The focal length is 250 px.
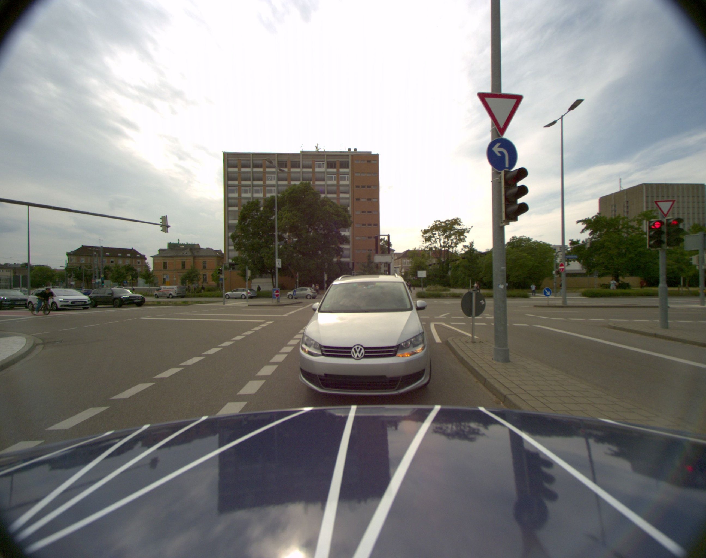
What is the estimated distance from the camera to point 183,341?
7.47 meters

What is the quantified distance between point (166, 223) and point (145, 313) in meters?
5.99

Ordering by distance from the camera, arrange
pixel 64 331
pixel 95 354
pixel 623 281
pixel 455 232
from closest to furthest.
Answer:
pixel 95 354
pixel 64 331
pixel 623 281
pixel 455 232

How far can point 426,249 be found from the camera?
194 ft

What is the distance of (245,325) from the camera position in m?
10.2

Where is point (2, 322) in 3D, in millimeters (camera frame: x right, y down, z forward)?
(-18208, 2083, 12835)

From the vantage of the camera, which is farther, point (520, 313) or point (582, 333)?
point (520, 313)

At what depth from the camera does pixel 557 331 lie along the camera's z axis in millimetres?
8053

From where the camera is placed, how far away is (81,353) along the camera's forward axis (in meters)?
6.58

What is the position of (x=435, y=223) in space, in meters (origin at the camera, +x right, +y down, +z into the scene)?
(19.42, -13.93, 59.21)

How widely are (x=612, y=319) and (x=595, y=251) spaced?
1499 inches

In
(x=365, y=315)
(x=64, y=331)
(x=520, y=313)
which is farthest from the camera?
(x=520, y=313)

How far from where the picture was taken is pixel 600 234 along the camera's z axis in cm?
3881

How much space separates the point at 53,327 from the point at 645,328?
22.7 m

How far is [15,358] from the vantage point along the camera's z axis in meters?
5.96

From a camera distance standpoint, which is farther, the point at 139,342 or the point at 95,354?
the point at 139,342

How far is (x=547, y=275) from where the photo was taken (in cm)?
3752

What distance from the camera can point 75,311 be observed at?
18.0 metres

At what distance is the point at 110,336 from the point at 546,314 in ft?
60.6

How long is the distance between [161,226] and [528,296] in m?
34.9

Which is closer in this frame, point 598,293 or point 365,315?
point 365,315

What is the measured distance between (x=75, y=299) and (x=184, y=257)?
69378 mm

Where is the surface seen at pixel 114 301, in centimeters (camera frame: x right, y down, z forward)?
(-1960, 159, 2028)
